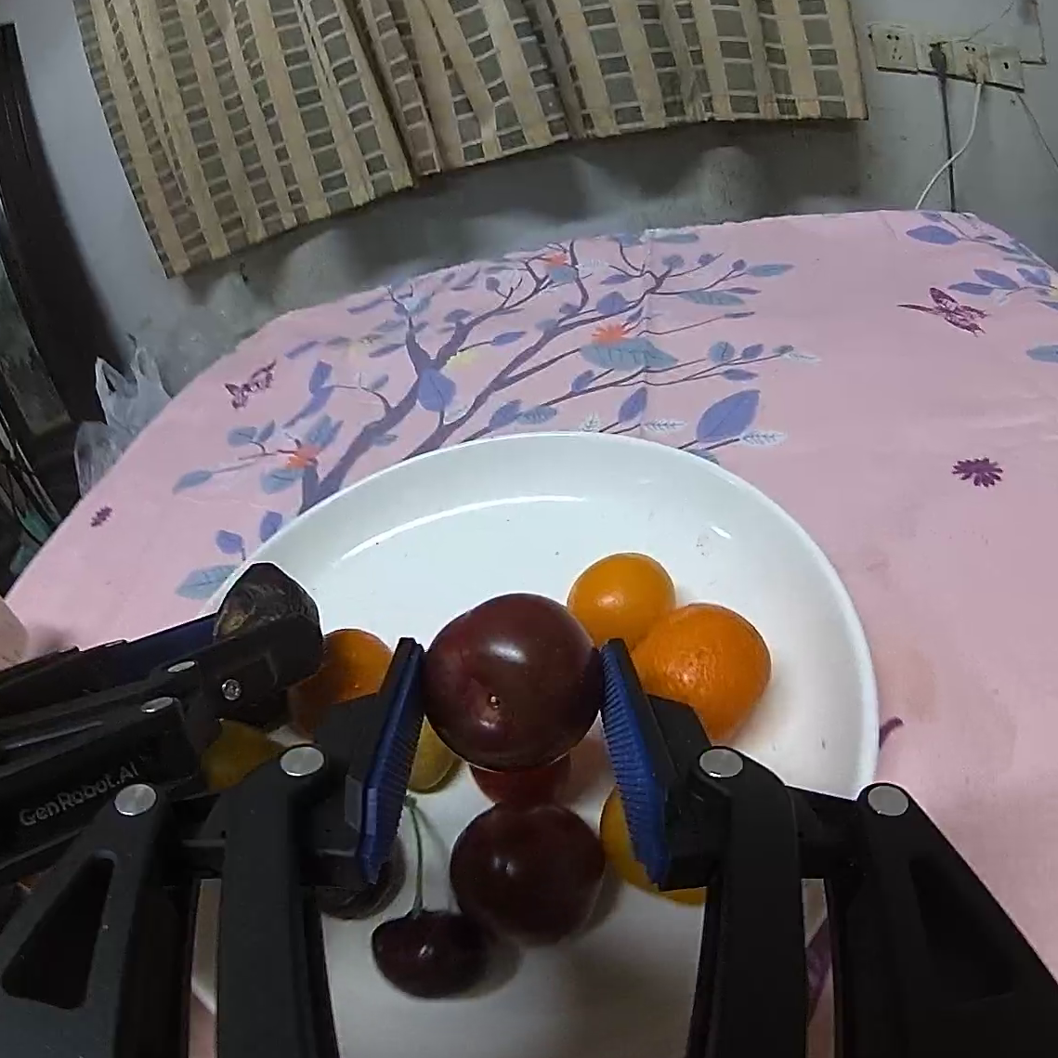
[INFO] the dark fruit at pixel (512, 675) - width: 0.04 meters
